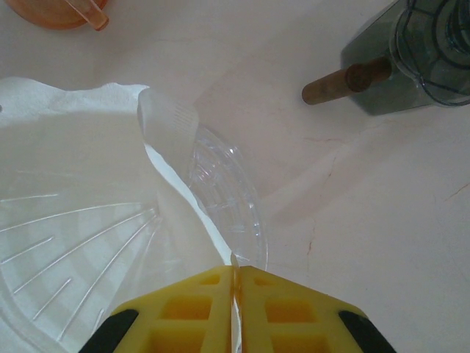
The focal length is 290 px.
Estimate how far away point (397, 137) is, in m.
0.285
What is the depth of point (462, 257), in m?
0.299
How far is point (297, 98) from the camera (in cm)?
27.9
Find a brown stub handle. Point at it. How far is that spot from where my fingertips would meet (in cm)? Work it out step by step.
Where the fingertips would meet: pixel (237, 279), depth ≈ 9.4 cm
Brown stub handle: pixel (353, 80), depth ≈ 18.7 cm
Ahead = object depth − fingertip depth = 18.7 − 9.4 = 9.3 cm
Right of the fingertips ≈ 7.7 cm
Down from the fingertips ≈ -9.6 cm
Distance = √(ahead² + right² + down²) = √(9.3² + 7.7² + (-9.6)²) = 15.4 cm
